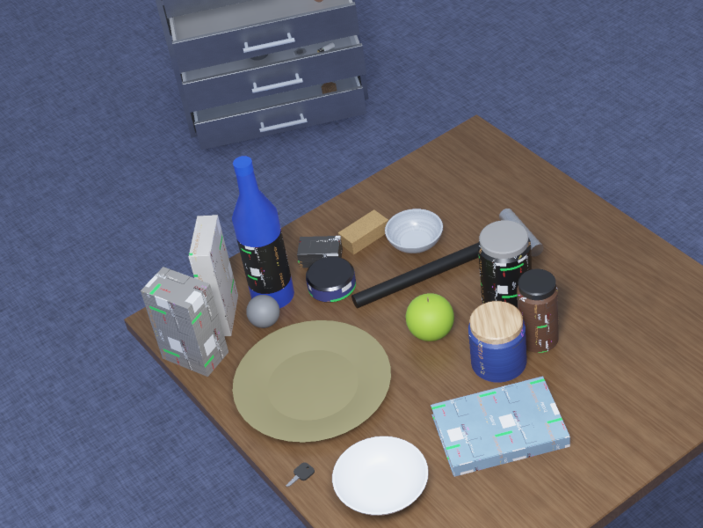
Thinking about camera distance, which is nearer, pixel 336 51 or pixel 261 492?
pixel 261 492

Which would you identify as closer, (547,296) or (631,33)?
(547,296)

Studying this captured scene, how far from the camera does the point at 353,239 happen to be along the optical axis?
2.35m

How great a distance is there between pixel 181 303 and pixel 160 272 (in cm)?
8.6

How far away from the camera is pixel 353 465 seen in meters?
2.01

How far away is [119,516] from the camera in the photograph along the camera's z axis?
288.1cm

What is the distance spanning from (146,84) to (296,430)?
2.19 meters

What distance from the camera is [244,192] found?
213.6cm

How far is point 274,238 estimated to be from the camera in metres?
2.19

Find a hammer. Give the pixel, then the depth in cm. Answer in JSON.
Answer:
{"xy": [435, 267], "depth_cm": 228.6}

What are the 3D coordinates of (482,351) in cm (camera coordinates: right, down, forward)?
(20.5, 13.6, 206.7)

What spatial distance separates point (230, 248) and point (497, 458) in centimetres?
160.1

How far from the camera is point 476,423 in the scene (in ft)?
6.65

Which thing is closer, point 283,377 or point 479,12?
point 283,377

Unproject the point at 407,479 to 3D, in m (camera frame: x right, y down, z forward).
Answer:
(0.084, 0.323, 1.993)

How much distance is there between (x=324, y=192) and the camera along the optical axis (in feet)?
11.73

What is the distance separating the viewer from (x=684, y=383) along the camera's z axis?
2067 mm

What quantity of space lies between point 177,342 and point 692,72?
2.12 metres

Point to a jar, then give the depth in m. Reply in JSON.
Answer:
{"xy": [503, 260], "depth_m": 2.118}
